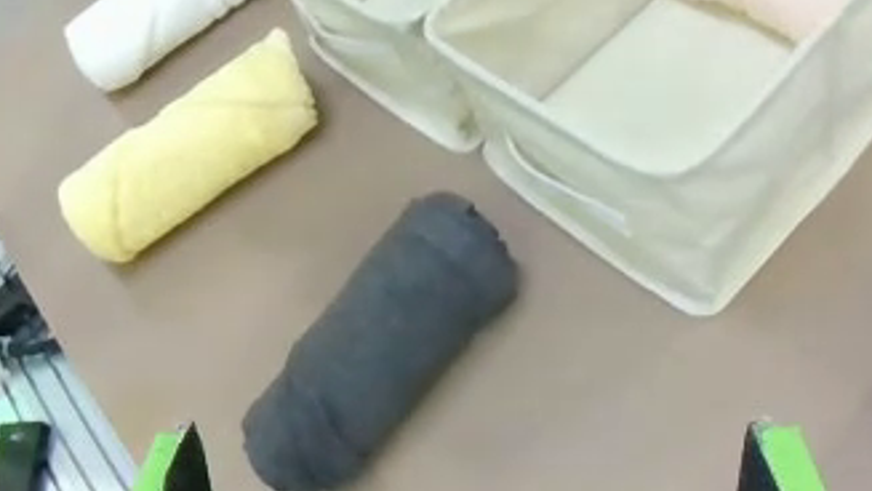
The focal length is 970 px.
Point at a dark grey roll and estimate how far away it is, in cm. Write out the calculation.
Position in the image: (438, 278)
Opposite edges: (262, 476), (487, 222)
Apparent size = √((487 − 262)² + (476 − 222)²) = 339 px
True size ≈ 20.7 cm
Depth = focal length × true size ÷ apparent size = 970 × 20.7 ÷ 339 = 59.2 cm
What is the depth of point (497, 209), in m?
0.676
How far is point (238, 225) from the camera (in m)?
0.745
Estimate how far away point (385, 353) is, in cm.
56.6
